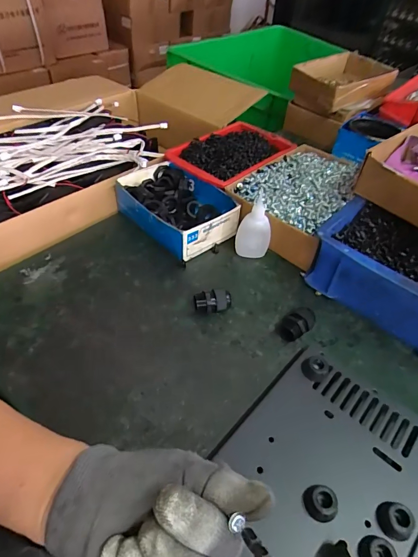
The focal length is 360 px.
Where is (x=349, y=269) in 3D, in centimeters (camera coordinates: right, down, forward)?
(15.6, -1.0, 39.7)

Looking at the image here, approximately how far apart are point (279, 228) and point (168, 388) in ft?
0.819

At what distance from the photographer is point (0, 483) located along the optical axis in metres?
0.225

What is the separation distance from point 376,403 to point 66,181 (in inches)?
19.51

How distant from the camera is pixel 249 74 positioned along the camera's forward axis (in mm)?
1294

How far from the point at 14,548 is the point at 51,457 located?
6.82 inches

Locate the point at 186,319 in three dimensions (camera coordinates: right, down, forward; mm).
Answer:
(-26, 48, 412)

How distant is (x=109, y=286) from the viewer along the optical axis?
0.439 m

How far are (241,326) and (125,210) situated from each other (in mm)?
252

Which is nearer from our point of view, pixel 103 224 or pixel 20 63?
pixel 103 224

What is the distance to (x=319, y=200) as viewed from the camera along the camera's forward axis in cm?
48.9

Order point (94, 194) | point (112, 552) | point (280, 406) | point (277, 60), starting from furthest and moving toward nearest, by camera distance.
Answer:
point (277, 60) → point (94, 194) → point (280, 406) → point (112, 552)

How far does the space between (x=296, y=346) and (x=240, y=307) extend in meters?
0.081

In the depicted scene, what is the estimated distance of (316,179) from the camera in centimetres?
54.4

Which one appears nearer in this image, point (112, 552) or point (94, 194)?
point (112, 552)

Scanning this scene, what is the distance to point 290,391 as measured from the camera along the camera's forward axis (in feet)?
1.139

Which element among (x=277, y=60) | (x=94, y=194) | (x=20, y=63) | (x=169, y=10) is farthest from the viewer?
(x=169, y=10)

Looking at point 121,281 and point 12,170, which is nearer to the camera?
point 121,281

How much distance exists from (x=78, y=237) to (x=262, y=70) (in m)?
1.096

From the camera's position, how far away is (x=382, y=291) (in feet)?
1.282

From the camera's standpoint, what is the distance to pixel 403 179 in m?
0.410

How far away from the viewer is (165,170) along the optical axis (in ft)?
1.824

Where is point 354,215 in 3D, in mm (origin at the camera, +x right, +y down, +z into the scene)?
(188, -81, 460)
